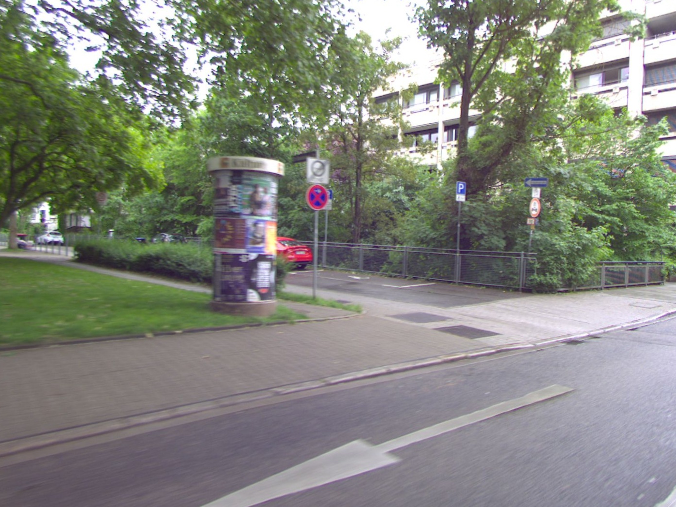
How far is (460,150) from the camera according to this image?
60.1ft

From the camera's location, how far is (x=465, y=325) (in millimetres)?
9082

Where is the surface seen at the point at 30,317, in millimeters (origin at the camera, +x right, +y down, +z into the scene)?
(-4503, 894, 7121)

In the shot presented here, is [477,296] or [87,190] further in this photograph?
[87,190]

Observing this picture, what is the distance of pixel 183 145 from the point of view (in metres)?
31.1

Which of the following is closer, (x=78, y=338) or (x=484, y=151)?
(x=78, y=338)

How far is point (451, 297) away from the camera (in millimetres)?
12900

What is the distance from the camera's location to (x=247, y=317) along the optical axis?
8451 millimetres

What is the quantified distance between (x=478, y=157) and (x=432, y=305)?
8.29 meters

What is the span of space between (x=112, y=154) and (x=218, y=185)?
1331cm

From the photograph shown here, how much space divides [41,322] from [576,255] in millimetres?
14374

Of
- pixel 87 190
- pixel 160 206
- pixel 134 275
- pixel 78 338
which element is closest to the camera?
pixel 78 338

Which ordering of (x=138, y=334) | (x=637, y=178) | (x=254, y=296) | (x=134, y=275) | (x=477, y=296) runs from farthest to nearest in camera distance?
(x=637, y=178) > (x=134, y=275) > (x=477, y=296) > (x=254, y=296) > (x=138, y=334)

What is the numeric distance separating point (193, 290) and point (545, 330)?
26.3 ft

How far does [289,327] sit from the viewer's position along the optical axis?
805 centimetres

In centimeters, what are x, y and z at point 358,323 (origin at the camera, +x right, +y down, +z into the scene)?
(37, 123, 871)

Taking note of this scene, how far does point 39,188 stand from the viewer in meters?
19.8

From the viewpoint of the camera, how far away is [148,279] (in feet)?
49.2

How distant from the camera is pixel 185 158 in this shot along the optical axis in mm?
32246

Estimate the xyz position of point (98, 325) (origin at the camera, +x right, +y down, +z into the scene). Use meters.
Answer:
(-3.51, 1.01, 7.12)

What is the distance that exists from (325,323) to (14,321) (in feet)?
15.3

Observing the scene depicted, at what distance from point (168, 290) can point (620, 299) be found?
12384mm
